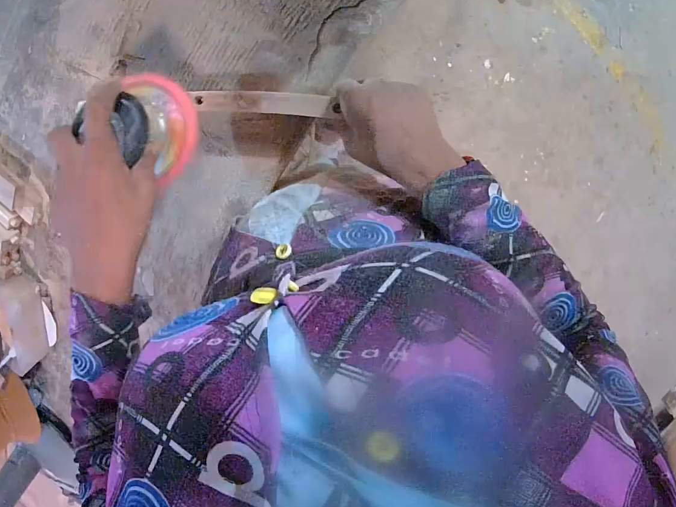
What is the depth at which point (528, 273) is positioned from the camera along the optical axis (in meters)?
0.274

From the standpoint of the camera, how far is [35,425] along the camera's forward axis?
495 mm

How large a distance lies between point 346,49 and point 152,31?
0.713 ft

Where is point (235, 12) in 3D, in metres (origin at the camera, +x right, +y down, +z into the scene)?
(-0.097, -0.253, 0.315)

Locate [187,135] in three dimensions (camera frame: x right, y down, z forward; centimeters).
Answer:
(-13.8, -11.4, 31.7)

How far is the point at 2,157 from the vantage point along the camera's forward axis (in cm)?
39.5

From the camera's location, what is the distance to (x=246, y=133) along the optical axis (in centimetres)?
36.7

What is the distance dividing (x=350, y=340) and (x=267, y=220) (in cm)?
17.5

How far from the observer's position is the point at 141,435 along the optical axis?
0.147m

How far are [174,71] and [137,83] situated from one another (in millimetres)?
67

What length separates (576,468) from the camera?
0.368ft

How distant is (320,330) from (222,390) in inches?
1.98

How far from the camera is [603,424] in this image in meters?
0.123

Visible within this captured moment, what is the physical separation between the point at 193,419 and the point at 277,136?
296mm

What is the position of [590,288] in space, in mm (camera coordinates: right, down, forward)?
(1131, 119, 1379)

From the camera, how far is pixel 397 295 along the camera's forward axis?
165mm

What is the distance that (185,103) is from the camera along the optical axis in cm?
31.0
